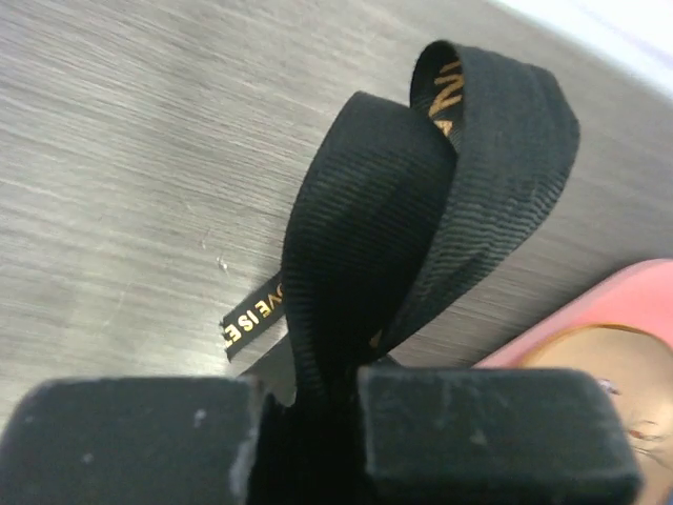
Quick one: depth of the point at (51, 94)? Roughly 23.7 centimeters from the viewpoint.
what depth is the point at (196, 266) at Approximately 27.2 centimeters.
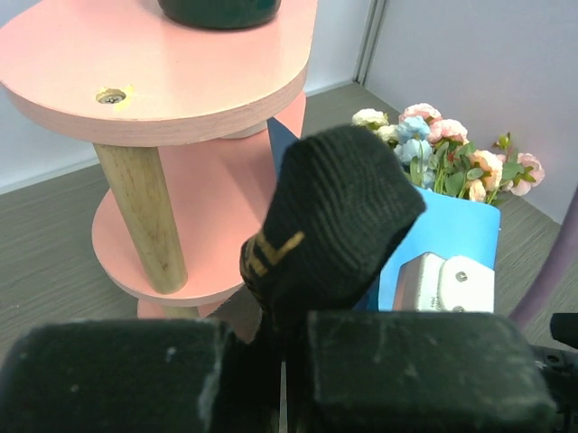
Quick one: depth of the point at (119, 170)? Roughly 18.1 centimeters from the viewpoint.
what depth is the point at (449, 101) at Approximately 78.1 centimeters.
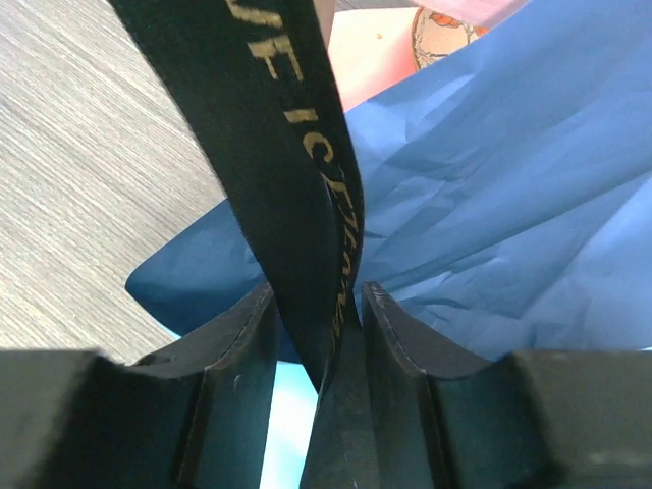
Quick one: depth of the point at (335, 48)? Roughly 30.8 centimeters from the viewpoint.
what depth is the point at (247, 426) at Approximately 8.8 centimeters.
